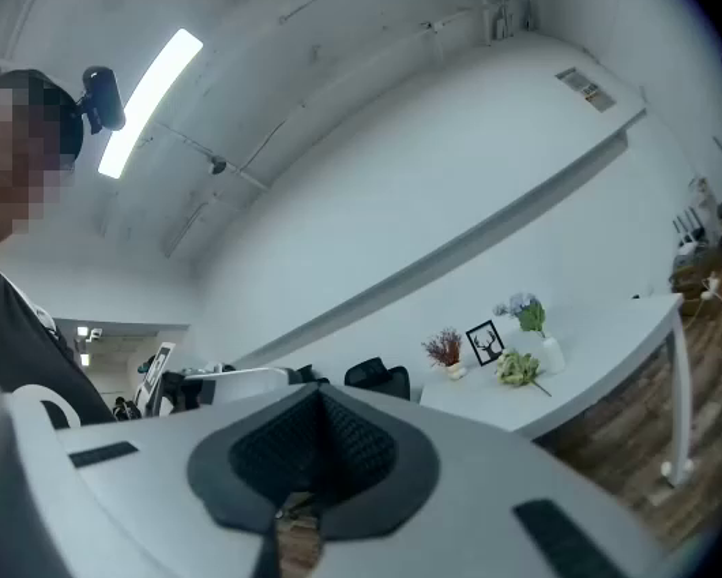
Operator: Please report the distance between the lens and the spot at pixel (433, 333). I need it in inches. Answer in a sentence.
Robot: The spot at pixel (433, 333) has a depth from the camera of 55.3 inches.
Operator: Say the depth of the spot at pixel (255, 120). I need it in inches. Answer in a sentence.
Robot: The estimated depth of the spot at pixel (255, 120) from the camera is 56.1 inches.
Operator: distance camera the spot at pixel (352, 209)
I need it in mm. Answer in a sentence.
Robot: The z-distance from the camera to the spot at pixel (352, 209) is 1574 millimetres.
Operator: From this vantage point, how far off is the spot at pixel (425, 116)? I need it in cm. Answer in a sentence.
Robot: In this image, the depth of the spot at pixel (425, 116) is roughly 141.1 centimetres.
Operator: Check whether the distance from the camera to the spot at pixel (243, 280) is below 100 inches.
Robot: Yes.
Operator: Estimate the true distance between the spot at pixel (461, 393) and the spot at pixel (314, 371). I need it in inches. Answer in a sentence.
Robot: In the real scene, the spot at pixel (461, 393) and the spot at pixel (314, 371) are separated by 49.3 inches, point to point.
